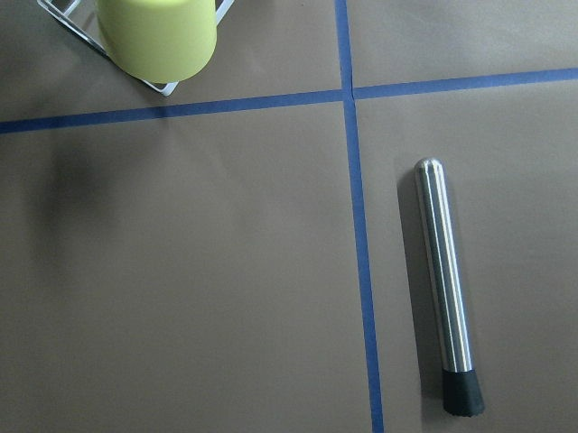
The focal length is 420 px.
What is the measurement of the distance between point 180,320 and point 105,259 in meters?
0.082

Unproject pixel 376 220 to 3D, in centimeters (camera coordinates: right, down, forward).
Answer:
(7.3, 0.1, 35.5)

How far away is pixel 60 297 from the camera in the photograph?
0.355 meters

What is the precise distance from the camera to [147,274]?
0.355m

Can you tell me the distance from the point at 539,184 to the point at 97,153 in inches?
14.70

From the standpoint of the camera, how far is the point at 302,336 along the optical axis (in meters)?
0.355

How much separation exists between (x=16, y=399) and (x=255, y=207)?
0.859ft

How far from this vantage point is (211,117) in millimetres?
354

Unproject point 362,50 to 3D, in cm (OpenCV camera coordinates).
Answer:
(6.1, -14.2, 35.3)

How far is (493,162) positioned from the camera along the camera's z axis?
0.353 metres

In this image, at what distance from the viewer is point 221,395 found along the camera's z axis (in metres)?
0.356

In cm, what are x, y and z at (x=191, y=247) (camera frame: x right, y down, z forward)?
(-8.2, 2.4, 35.5)

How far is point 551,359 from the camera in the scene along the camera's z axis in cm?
35.4

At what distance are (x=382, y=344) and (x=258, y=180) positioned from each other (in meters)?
0.173

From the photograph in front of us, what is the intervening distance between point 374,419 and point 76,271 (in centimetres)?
28.2

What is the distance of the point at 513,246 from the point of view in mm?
354

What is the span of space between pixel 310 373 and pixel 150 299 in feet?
0.488

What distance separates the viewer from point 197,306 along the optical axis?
355 millimetres
